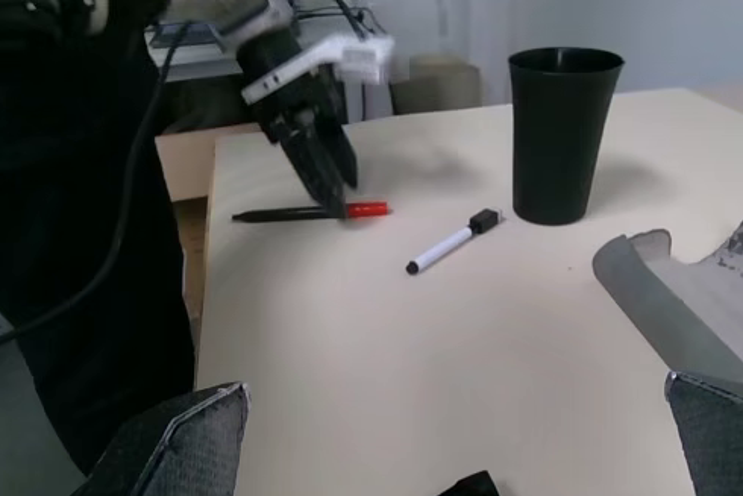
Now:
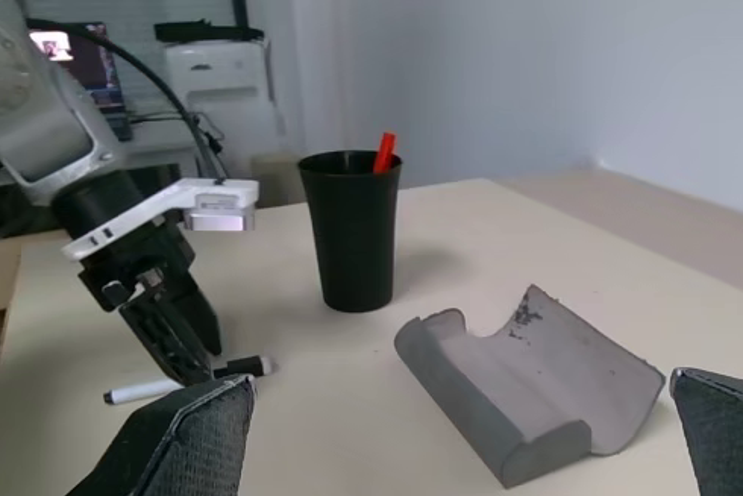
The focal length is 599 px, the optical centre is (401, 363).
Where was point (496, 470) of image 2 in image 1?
hidden
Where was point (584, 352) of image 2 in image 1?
out of view
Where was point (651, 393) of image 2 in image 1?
out of view
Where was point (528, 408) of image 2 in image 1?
out of view
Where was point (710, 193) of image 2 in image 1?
out of view
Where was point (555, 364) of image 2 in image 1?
out of view
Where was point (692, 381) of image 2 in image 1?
on the gripper
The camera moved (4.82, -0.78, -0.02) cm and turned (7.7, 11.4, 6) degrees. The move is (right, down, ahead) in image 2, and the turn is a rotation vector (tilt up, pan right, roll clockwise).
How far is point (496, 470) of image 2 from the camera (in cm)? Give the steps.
Match in image 1: hidden, so can't triangulate
Depth ~ 32.2 cm
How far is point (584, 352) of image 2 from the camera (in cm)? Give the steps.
Match in image 1: out of view, so can't triangulate
Depth ~ 41.1 cm
